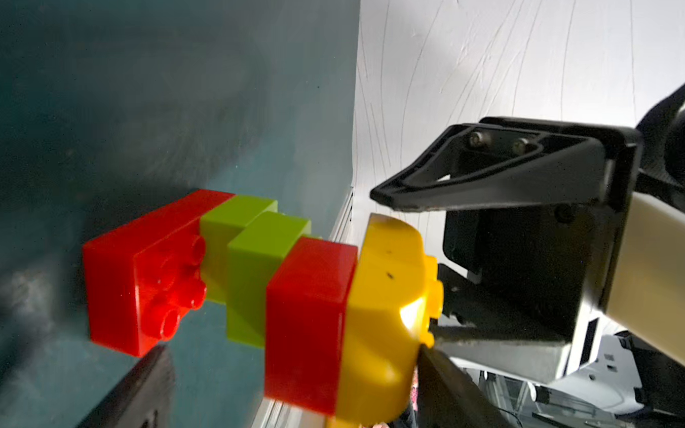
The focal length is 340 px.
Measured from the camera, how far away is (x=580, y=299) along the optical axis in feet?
0.509

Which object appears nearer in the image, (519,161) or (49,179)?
(49,179)

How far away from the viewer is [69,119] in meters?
0.078

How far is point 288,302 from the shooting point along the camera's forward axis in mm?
80

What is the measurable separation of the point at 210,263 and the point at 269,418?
0.826 feet

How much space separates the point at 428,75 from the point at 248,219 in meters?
0.558

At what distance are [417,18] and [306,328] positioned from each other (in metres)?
0.591

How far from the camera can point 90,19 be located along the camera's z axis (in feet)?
0.255

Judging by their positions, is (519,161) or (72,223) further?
(519,161)

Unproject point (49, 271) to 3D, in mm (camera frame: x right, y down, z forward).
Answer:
(-76, 14, 80)

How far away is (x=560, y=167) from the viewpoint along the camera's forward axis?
0.137 meters

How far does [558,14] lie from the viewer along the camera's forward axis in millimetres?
538

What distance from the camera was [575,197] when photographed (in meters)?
0.142

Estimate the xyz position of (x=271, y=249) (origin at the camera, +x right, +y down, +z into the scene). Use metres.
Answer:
(-0.020, 0.009, 0.095)

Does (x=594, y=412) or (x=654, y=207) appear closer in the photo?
(x=654, y=207)

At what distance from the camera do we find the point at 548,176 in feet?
0.448

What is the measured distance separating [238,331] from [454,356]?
0.110 meters

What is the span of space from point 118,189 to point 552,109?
0.662 metres

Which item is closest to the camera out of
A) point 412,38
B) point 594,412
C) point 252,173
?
point 252,173

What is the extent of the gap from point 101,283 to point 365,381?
7.3 cm

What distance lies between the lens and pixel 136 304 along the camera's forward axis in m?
0.087

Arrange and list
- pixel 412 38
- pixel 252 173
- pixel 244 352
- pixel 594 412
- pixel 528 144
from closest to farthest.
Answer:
pixel 528 144 → pixel 252 173 → pixel 244 352 → pixel 594 412 → pixel 412 38

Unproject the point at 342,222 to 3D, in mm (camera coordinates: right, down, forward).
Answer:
(-4, 10, 576)
